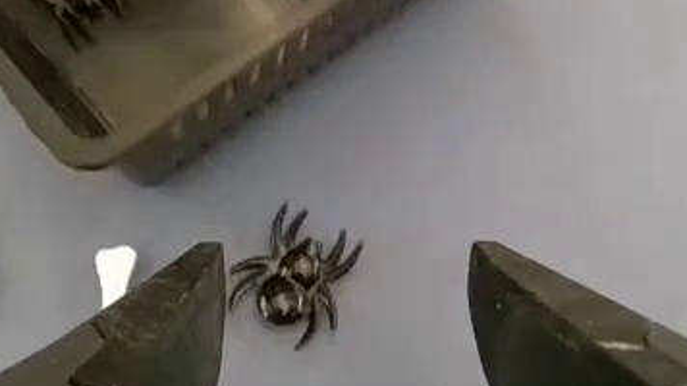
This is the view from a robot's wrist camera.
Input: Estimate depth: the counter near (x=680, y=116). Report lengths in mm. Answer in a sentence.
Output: In camera coordinates, the counter near (x=680, y=116) has a depth of 186 mm.
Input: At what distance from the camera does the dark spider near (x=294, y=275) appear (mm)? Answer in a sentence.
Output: Relative to the camera, the dark spider near (x=294, y=275) sits at a depth of 151 mm.
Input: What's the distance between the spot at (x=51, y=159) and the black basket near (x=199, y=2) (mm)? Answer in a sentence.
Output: The segment joining the spot at (x=51, y=159) and the black basket near (x=199, y=2) has a length of 62 mm.
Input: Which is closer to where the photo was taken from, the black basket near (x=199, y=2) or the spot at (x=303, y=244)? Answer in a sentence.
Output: Depth-wise, of the black basket near (x=199, y=2) and the spot at (x=303, y=244), the nearer is the spot at (x=303, y=244).
